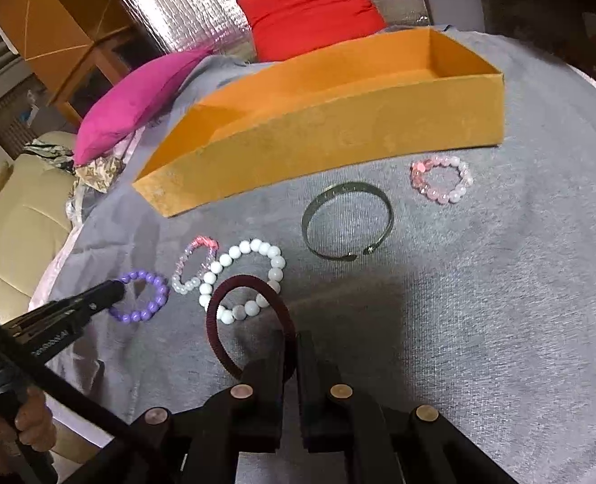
* **more distant of the surface at (218, 161) / the surface at (325, 338):** the surface at (218, 161)
* **dist the surface at (427, 164) to the surface at (325, 338):** 14.1 centimeters
* **distance from camera to the surface at (239, 318):** 16.8 centimeters
